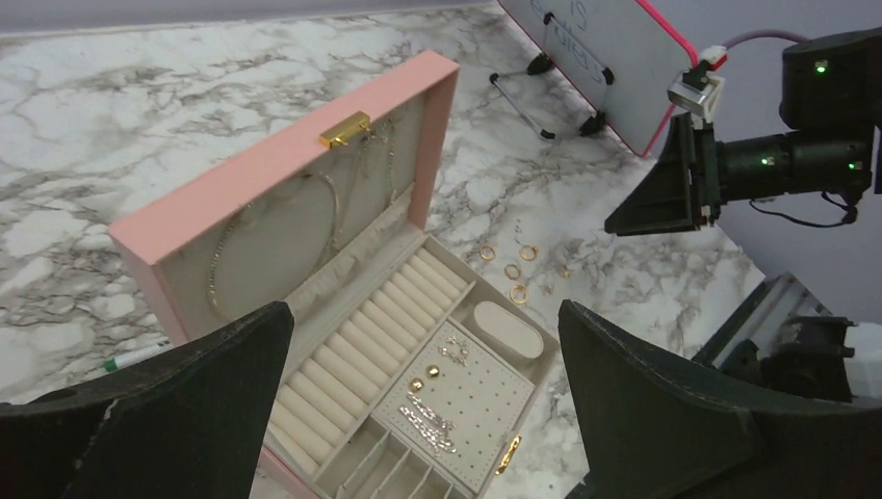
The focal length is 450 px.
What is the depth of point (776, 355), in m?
0.483
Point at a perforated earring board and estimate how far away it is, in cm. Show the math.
Position in the image: (478, 392)
Edge pixels: (409, 367), (506, 439)
Size in the image = √((506 - 409)² + (439 - 367)²) = 121 px
Real size ≈ 9.5 cm
Depth = focal length · real size / size in the image = 450 · 9.5 / 121 = 35.3 cm
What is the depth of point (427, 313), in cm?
40.3
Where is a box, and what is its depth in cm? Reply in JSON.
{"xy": [292, 228], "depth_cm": 27.1}
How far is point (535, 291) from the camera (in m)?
0.548
